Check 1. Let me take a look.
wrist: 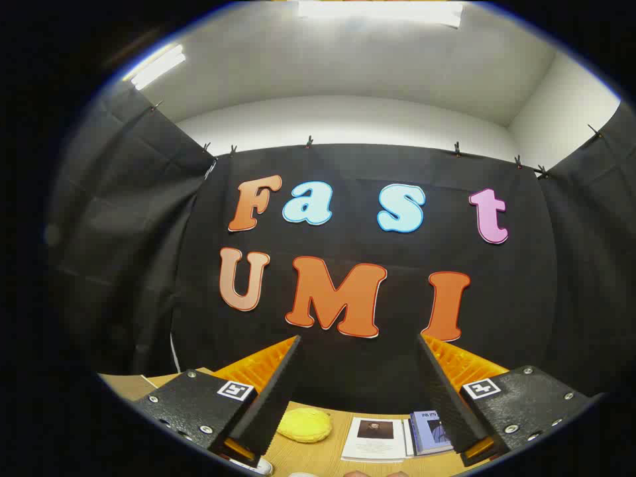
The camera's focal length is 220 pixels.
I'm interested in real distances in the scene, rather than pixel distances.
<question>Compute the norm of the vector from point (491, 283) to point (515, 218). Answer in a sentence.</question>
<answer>That's roughly 0.440 meters.</answer>
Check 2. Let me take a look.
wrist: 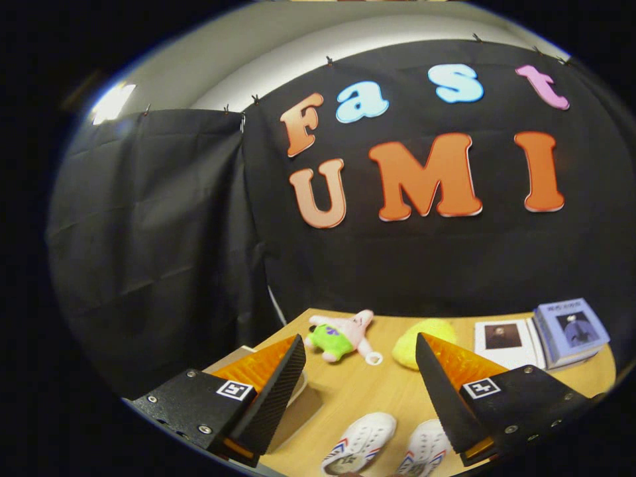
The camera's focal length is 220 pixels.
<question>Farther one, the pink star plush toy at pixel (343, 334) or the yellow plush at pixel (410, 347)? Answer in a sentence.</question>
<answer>It would be the pink star plush toy.</answer>
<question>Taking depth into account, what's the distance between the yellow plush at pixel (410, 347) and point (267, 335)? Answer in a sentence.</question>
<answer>I get 1.059 meters.</answer>
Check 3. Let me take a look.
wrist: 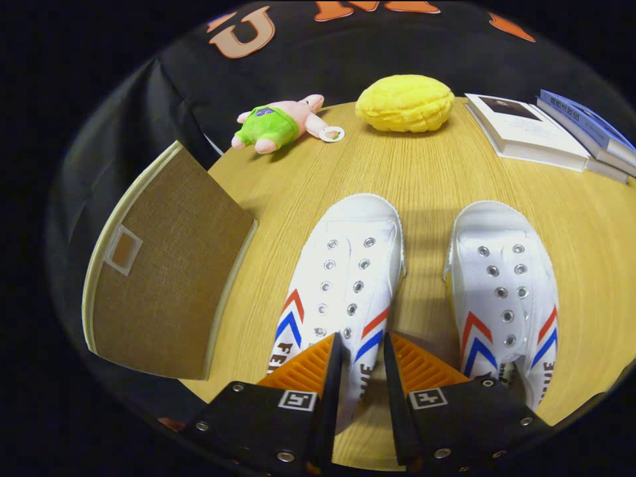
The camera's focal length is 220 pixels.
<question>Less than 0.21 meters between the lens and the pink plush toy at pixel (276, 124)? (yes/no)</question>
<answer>No</answer>
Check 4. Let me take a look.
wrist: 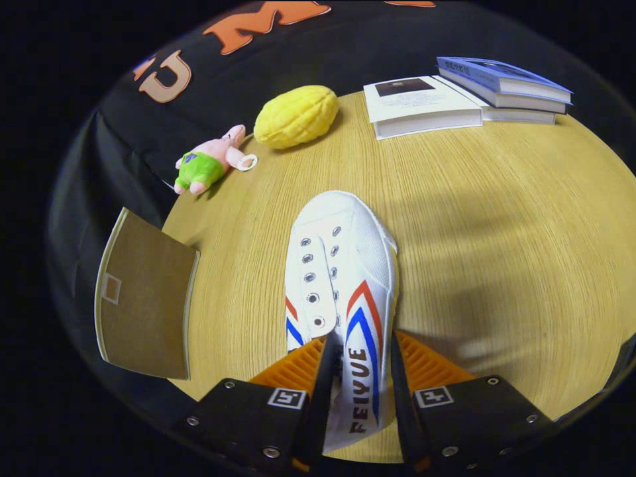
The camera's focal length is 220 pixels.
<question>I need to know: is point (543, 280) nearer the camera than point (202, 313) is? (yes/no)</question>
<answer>Yes</answer>
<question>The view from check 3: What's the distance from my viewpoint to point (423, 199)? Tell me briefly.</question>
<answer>About 0.223 meters from the camera.</answer>
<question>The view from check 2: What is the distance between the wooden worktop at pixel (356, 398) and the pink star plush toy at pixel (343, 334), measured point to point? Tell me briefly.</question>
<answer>0.222 meters</answer>
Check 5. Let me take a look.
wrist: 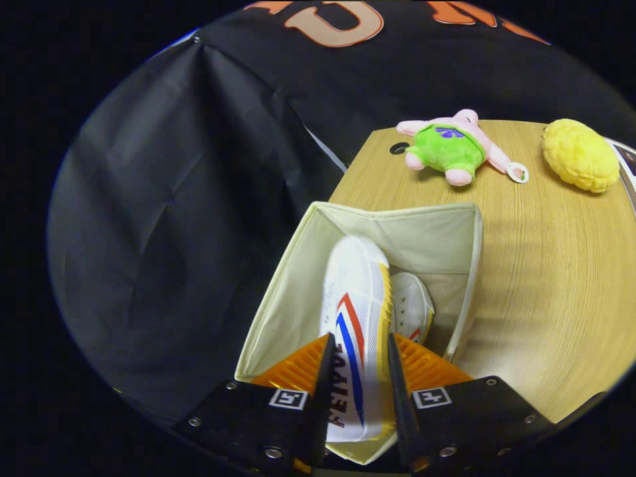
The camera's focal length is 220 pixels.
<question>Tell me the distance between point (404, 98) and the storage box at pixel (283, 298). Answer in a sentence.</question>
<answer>I'd say 0.834 meters.</answer>
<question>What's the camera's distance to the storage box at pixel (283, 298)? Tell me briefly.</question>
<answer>0.239 meters from the camera.</answer>
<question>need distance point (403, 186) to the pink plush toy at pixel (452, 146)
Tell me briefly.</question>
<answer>Close to 0.162 meters.</answer>
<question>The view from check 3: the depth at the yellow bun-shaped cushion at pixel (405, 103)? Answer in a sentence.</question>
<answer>The yellow bun-shaped cushion at pixel (405, 103) sits about 0.239 meters away.</answer>
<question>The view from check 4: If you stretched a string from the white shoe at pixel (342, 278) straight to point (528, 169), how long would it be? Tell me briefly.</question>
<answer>Roughly 0.240 meters.</answer>
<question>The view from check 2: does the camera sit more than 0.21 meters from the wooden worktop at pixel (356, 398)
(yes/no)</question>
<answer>Yes</answer>
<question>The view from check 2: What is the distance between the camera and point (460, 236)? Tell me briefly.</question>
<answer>0.654 meters, roughly.</answer>
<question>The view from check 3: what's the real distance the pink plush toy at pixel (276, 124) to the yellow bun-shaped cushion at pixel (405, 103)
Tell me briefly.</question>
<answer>0.243 meters or so.</answer>
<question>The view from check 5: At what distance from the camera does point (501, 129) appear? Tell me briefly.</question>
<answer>0.337 meters.</answer>
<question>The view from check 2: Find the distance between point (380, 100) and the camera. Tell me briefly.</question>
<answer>About 0.738 meters.</answer>
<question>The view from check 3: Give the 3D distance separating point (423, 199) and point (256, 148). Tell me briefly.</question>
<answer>0.328 meters</answer>
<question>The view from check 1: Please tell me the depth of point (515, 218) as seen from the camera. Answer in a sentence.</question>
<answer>I'd estimate 0.755 meters.</answer>
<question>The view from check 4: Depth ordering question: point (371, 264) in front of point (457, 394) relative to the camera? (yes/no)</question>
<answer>No</answer>
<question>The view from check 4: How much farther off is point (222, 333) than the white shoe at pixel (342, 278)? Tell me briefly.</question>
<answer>About 0.105 meters further away.</answer>
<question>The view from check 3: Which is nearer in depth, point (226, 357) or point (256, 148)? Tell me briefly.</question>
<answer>Looks like point (226, 357).</answer>
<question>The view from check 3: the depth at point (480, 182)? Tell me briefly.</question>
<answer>Roughly 0.198 meters from the viewpoint.</answer>
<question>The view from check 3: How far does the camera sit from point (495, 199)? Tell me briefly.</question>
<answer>Around 0.179 meters.</answer>
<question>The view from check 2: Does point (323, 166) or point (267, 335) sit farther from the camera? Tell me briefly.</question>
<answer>Farther: point (267, 335)</answer>
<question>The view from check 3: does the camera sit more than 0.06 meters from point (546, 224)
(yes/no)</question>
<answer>Yes</answer>
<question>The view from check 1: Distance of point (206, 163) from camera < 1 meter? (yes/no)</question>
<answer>No</answer>
